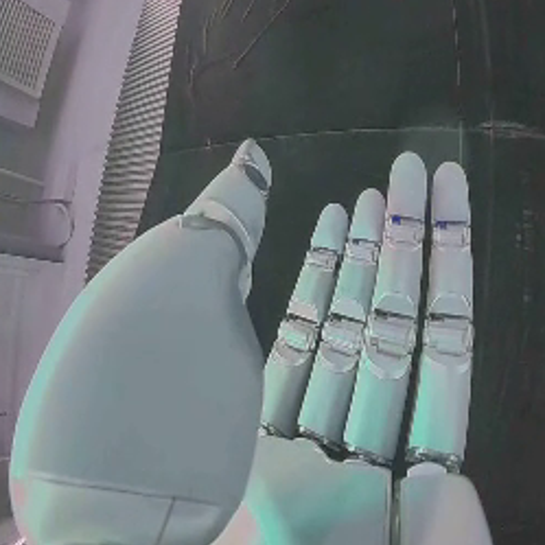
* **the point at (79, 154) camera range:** 1337 mm
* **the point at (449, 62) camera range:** 544 mm
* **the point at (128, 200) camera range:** 1140 mm
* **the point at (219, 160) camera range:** 875 mm
